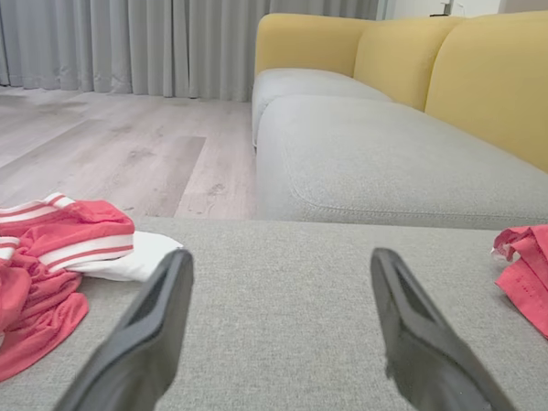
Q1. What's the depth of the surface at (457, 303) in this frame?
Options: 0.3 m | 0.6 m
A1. 0.3 m

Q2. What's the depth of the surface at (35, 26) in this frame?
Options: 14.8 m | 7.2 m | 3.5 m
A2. 3.5 m

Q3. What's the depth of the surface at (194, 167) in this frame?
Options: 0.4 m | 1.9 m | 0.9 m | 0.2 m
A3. 1.9 m

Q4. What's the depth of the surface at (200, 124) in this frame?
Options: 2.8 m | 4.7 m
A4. 2.8 m

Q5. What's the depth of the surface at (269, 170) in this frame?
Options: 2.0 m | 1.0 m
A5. 1.0 m

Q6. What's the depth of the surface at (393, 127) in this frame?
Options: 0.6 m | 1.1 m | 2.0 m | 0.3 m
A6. 1.1 m

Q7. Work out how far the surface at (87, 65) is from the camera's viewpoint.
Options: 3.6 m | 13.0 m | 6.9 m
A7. 3.6 m

